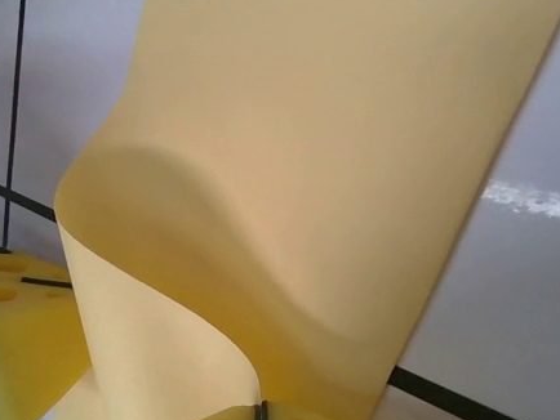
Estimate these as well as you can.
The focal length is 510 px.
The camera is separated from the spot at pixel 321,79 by 0.100m.
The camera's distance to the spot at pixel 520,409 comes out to 0.079m.
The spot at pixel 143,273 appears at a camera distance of 0.117m.
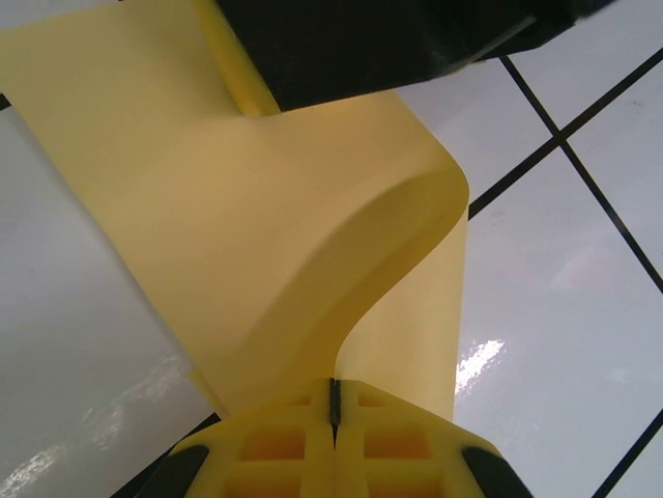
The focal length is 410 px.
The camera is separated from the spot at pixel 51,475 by 0.098m.
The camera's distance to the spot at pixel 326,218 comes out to 0.122m.
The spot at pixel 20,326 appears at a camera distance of 0.101m.
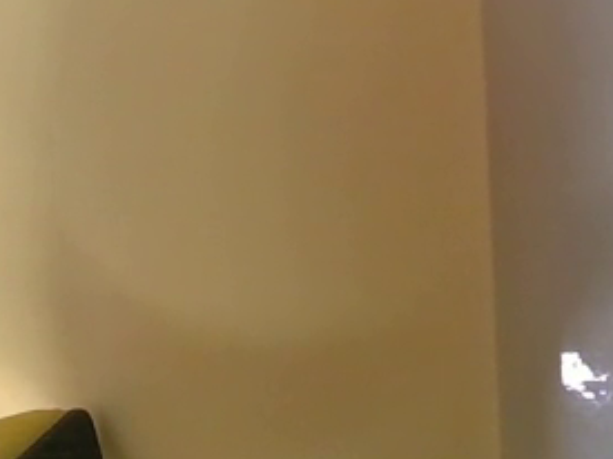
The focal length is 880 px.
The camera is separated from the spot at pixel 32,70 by 0.091m.
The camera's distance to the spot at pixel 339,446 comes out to 0.093m.
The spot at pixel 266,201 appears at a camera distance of 0.085m.
